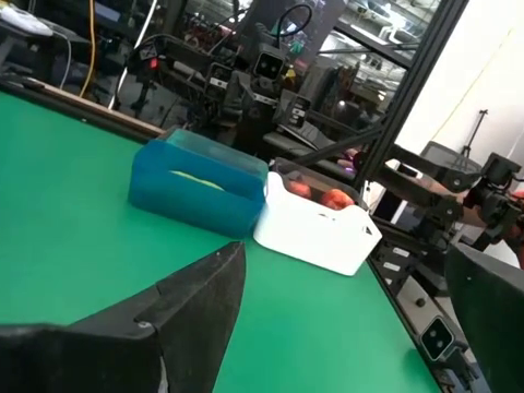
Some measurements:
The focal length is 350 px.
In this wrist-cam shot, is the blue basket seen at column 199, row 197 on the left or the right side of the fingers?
left
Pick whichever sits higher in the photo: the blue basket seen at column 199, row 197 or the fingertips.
the blue basket seen at column 199, row 197
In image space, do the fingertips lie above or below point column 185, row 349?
above
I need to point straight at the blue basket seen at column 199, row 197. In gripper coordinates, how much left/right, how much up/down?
160 millimetres to the left and 102 millimetres down
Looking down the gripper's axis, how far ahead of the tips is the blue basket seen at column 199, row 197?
349 millimetres
